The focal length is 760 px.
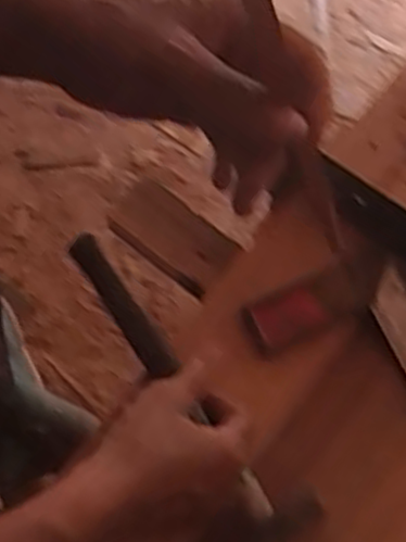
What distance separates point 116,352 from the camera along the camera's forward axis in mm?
1398

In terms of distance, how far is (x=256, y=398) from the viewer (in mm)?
557

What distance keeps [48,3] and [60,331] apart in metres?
1.06

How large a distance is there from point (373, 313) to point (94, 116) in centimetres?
105.0

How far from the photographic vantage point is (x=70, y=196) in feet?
4.85

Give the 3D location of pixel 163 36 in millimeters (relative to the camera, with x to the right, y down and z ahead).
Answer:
(-19, -112, 367)

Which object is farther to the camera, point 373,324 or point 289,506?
point 373,324

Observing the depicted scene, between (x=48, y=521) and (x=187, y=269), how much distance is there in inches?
11.26

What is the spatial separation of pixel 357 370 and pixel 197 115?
26.9 centimetres

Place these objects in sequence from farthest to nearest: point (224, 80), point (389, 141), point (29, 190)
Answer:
point (29, 190) → point (389, 141) → point (224, 80)

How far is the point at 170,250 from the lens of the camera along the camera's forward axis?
64.4 cm

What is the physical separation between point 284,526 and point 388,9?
1431 millimetres

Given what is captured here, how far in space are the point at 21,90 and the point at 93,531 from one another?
1247 millimetres

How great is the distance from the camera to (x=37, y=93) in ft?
4.98

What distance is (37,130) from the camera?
1506 millimetres

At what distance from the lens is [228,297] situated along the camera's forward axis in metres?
0.64

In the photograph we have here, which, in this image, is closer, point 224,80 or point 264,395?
point 224,80

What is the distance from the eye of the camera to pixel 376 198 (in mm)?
592

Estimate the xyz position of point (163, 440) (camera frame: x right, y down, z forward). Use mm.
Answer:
(-24, 103, 458)

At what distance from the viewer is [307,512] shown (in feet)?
1.74

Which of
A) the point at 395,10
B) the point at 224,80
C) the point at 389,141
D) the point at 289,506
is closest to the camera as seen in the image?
the point at 224,80

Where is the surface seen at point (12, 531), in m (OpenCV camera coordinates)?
(-0.099, 0.136, 0.389)

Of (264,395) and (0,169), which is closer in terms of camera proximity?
(264,395)
